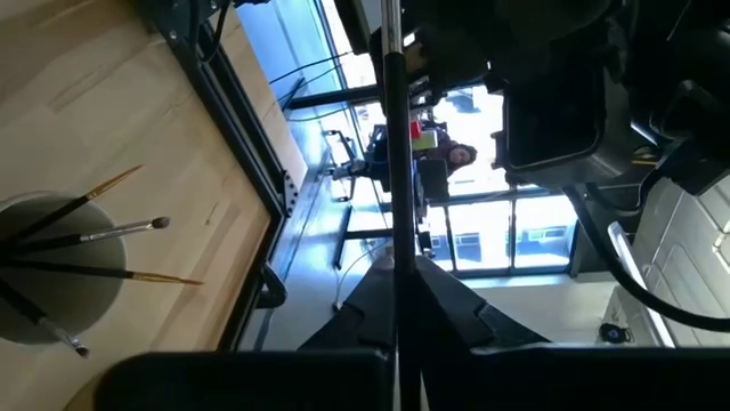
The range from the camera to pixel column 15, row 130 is 10.9 in.
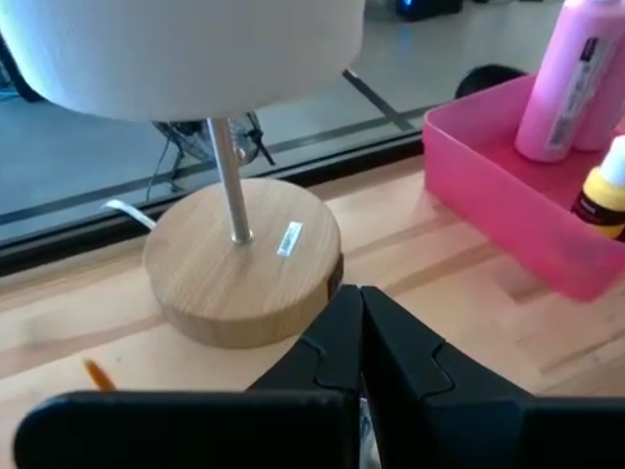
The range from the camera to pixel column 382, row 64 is 104.8 in.
